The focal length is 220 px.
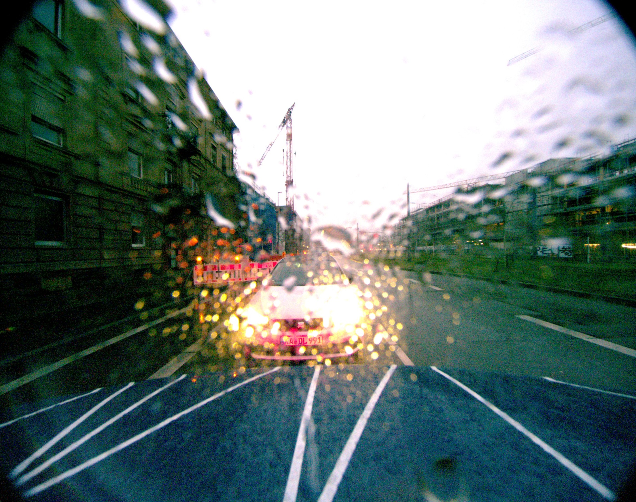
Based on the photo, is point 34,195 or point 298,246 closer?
point 34,195

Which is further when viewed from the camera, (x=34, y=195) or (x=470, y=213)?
(x=470, y=213)

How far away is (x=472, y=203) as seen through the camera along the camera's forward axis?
2720 inches

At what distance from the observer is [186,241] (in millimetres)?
15590

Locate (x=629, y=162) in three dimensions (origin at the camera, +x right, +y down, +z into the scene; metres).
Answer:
(51.38, -14.95, 36.92)

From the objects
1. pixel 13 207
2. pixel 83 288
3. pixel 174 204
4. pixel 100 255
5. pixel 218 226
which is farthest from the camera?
pixel 218 226

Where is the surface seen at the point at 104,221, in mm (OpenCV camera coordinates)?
(-9294, -1382, 9687)

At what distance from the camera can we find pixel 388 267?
17059mm

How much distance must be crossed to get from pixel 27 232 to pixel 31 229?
0.67 ft

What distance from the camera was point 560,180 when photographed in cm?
4483

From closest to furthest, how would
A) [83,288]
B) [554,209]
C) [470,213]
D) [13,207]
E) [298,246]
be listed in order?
[13,207], [83,288], [298,246], [554,209], [470,213]

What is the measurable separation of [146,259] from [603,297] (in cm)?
1815

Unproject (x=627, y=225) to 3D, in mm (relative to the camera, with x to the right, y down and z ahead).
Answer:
(46166, -4140, 33484)

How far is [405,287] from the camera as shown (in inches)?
363

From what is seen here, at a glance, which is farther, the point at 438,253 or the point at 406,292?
the point at 438,253

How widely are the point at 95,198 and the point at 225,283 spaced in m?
6.29

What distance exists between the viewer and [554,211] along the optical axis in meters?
44.6

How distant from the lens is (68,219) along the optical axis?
845cm

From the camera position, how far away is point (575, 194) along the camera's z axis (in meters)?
43.4

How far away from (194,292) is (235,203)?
1721cm

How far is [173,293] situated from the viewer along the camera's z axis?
30.6 feet

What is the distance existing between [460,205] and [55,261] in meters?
89.3

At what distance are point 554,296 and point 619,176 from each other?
50002mm
